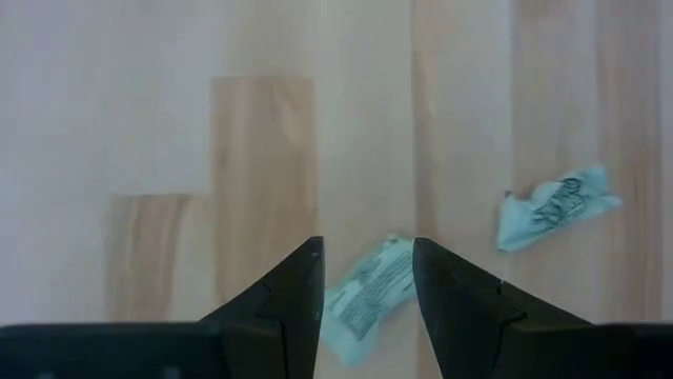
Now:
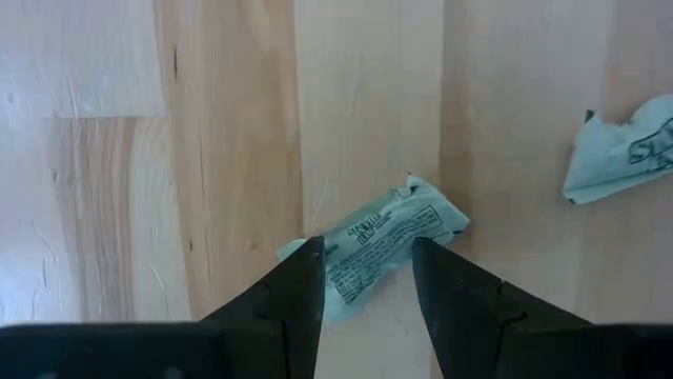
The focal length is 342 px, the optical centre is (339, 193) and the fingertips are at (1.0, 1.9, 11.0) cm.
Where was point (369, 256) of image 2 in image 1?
[370, 294]
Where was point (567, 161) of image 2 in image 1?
[497, 223]
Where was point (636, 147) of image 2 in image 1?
[535, 214]
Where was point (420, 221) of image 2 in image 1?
[402, 264]
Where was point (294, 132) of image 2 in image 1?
[313, 208]
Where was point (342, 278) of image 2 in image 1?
[352, 319]
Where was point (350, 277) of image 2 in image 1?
[358, 316]
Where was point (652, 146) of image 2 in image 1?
[544, 213]
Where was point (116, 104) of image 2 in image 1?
[171, 185]
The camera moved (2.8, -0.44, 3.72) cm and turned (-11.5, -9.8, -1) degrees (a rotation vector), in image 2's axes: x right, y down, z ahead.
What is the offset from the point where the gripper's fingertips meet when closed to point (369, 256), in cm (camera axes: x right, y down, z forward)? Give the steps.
In image 1: (370, 294)
Lens distortion: small
Without the rotation = (370, 294) rotated by (11.5, 9.8, 1) degrees = (427, 225)
Parallax in x = 427 - 369 = 58 px
Pixels from centre = 427 - 339 = 88 px
Depth = (focal length * move right - pixels from centre * move ahead) / parallax = (342 * 2.8 - 88 * 3.72) / 58 = (957.6 - 327.36) / 58 = 630.24 / 58 = 10.9 cm
Right of the camera = (x - centre x) * depth / focal length = (369 - 339) * 10.9 / 342 = 1.0 cm
Down from the camera = (y - centre y) * depth / focal length = (256 - 193) * 10.9 / 342 = 2.0 cm
Offset = (right, down, depth) - fingertips = (1.0, 2.0, 10.9) - (1.0, 1.9, 11.0) = (0.0, 0.1, -0.1) cm
Between the fingers? yes
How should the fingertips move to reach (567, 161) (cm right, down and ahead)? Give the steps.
In image 1: (497, 223)
Lens distortion: small
Without the rotation = (497, 223) rotated by (11.5, 9.8, 1) degrees = (575, 157)
Parallax in x = 575 - 567 = 8 px, too small to triangulate
Estimated depth ≈ 10.4 cm
Right of the camera = (x - centre x) * depth / focal length = (567 - 339) * 10.4 / 342 = 6.9 cm
Down from the camera = (y - centre y) * depth / focal length = (161 - 193) * 10.4 / 342 = -1.0 cm
Offset = (right, down, depth) - fingertips = (6.9, -1.0, 10.4) - (1.0, 1.9, 11.0) = (5.9, -2.9, -0.6) cm
Between the fingers? no
